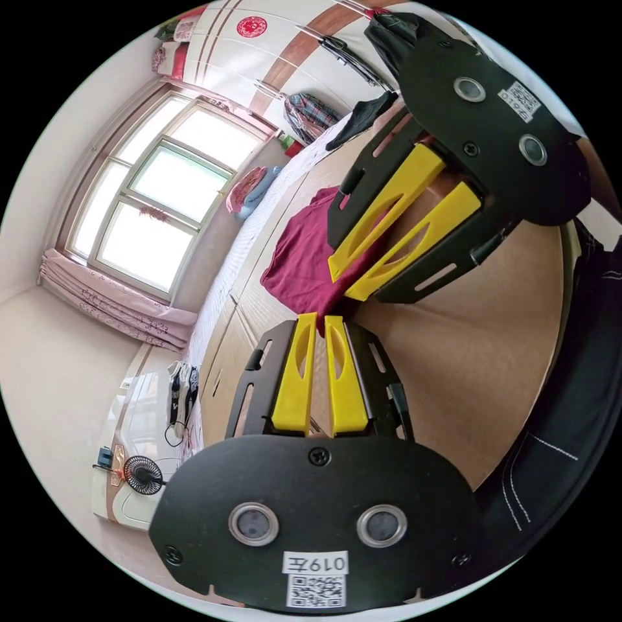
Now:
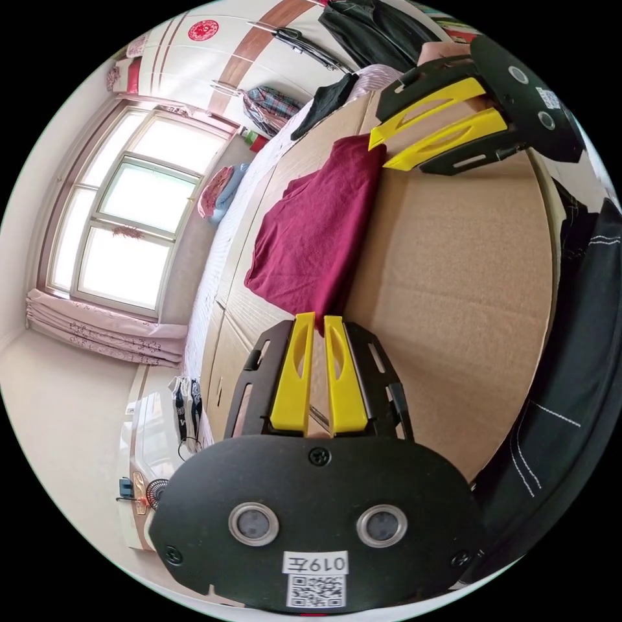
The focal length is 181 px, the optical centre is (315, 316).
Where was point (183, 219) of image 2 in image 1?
[210, 210]
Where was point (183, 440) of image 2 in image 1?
[171, 424]
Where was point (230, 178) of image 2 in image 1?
[262, 179]
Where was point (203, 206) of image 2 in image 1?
[231, 201]
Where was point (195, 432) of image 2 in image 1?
[185, 418]
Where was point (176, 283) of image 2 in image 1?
[194, 271]
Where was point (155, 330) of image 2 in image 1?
[165, 313]
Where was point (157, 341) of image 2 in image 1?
[165, 323]
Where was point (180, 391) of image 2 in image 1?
[179, 375]
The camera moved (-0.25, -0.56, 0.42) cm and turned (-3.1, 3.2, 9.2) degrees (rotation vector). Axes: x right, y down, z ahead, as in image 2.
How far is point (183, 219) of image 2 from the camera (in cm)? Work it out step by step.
In image 1: (210, 210)
Lens distortion: too large to triangulate
Depth by eye ≈ 254.9 cm
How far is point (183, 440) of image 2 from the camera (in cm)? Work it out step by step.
In image 1: (171, 424)
Lens distortion: too large to triangulate
Depth by eye ≈ 108.5 cm
